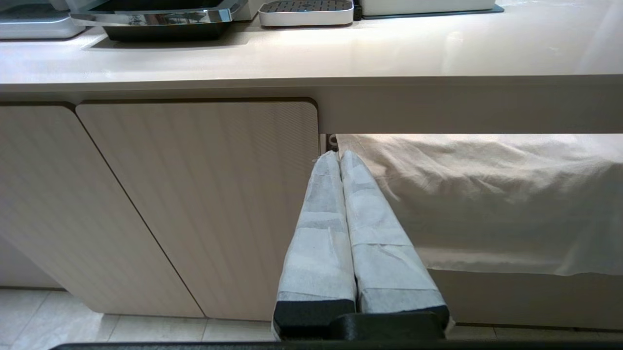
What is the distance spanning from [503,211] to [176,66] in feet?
2.57

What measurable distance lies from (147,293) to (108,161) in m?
0.58

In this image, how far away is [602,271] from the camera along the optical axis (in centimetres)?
77.1

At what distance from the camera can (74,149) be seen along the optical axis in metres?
0.59

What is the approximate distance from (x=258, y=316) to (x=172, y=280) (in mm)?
314

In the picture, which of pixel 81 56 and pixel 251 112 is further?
pixel 81 56

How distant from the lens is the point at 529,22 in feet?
2.00

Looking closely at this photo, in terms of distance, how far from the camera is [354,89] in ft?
1.58

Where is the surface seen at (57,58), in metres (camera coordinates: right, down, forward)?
(-0.468, -0.221, 0.573)

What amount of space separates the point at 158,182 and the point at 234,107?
0.26 meters

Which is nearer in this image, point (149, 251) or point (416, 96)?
point (416, 96)

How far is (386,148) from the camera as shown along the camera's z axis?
2.620 feet

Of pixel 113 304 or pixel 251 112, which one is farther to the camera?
pixel 113 304

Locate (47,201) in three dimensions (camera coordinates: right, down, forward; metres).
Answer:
(-0.601, 0.051, 0.711)

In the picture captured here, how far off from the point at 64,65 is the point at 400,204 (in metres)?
0.75

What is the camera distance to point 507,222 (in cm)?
78.0

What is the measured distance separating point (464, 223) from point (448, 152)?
0.18 m

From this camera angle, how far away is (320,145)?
21.83 inches

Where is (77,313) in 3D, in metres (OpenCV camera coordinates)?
(-0.876, 0.503, 1.165)

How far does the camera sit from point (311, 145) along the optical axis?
1.787 feet

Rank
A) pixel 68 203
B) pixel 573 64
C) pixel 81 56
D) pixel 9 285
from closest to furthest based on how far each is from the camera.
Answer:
pixel 573 64
pixel 81 56
pixel 68 203
pixel 9 285

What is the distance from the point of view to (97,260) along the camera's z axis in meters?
0.88

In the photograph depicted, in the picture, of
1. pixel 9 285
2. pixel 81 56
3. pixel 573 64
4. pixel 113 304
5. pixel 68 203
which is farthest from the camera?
pixel 9 285
